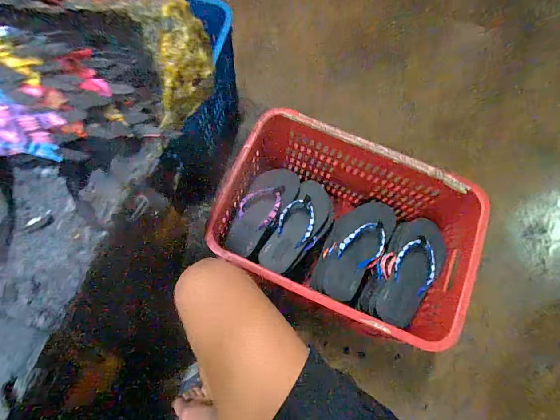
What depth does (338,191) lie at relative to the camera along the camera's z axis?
2.795 ft

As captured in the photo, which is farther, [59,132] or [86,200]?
[86,200]

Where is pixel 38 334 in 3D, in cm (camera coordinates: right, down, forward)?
(-23.7, 12.2, 30.7)

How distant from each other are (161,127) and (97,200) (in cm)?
10.8

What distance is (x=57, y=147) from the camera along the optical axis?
31.3 centimetres

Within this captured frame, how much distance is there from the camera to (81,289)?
333 millimetres

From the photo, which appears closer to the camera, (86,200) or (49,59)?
(49,59)

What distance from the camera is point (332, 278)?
2.462ft

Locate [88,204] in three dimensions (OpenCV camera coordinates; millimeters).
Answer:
(-206, -6, 340)

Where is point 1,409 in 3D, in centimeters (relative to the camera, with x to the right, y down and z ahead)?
(-25.6, 18.4, 28.6)

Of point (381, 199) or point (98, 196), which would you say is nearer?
point (98, 196)

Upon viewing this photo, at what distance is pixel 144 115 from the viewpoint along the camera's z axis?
1.146ft

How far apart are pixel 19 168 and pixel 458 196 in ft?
2.55

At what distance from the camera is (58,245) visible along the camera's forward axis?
327mm

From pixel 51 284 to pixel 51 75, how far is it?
203 mm

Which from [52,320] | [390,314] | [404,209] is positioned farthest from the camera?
[404,209]

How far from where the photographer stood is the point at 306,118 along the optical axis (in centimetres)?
73.0

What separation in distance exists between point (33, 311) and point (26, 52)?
0.24m

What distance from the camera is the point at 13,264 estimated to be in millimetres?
316

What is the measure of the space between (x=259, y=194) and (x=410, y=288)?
0.39 metres

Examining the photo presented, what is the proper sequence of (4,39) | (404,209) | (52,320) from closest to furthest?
1. (4,39)
2. (52,320)
3. (404,209)

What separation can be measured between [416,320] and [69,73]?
0.76m

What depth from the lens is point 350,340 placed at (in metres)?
0.60
